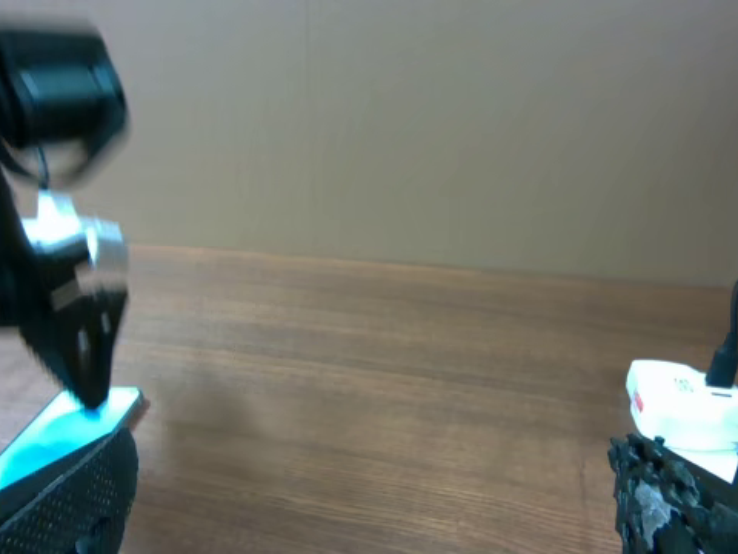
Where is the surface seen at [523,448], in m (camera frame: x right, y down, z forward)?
(0.109, 0.121, 0.349)

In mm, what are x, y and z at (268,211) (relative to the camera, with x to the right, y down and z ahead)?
(-132, -86, 658)

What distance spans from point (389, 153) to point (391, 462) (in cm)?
37.0

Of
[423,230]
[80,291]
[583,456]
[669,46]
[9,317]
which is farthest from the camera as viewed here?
[423,230]

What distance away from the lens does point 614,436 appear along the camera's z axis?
0.358 m

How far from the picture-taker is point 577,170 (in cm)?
55.3

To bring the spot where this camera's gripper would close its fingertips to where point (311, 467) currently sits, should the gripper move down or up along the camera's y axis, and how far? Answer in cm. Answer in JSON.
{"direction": "down", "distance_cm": 9.4}

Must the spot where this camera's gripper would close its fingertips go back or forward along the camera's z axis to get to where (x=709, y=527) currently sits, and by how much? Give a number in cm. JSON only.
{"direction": "back", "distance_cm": 2.6}

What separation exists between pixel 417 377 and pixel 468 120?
0.300 meters

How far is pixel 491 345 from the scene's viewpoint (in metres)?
0.468

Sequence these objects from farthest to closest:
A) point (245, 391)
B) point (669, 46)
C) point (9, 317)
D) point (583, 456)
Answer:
point (669, 46)
point (245, 391)
point (583, 456)
point (9, 317)

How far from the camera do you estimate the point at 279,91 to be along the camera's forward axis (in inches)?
23.16

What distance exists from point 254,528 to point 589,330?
0.361 m

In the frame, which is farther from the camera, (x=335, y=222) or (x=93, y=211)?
(x=93, y=211)

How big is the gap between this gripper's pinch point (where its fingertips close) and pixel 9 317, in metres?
0.245

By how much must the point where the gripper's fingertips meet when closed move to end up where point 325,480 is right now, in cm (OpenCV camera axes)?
(-3.0, 9.8, 23.1)

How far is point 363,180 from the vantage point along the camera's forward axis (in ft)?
2.009

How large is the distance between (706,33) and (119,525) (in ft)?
1.984

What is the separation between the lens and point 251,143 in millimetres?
624

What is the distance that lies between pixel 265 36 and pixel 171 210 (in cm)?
26.9

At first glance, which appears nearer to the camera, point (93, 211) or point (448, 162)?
point (448, 162)

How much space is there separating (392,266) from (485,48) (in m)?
0.270

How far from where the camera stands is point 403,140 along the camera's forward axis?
1.905 feet

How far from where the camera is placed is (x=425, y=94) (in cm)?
55.4

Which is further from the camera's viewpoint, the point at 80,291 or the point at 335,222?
the point at 335,222

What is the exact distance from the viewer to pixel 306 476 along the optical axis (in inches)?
13.00

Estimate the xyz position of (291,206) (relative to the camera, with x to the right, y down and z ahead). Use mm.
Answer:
(-100, -91, 648)
